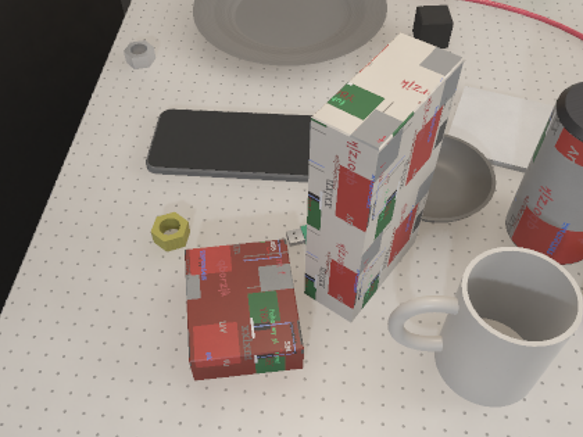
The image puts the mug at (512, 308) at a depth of 41.8 cm.
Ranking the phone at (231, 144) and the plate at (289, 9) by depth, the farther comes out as the plate.
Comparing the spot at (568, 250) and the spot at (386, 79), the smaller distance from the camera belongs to the spot at (386, 79).
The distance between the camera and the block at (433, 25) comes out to 61.1 cm.
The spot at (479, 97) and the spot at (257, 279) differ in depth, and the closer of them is the spot at (257, 279).
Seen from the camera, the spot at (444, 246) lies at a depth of 48.1 cm.
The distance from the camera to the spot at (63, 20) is 104.4 cm.
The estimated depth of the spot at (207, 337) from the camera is 39.8 cm.
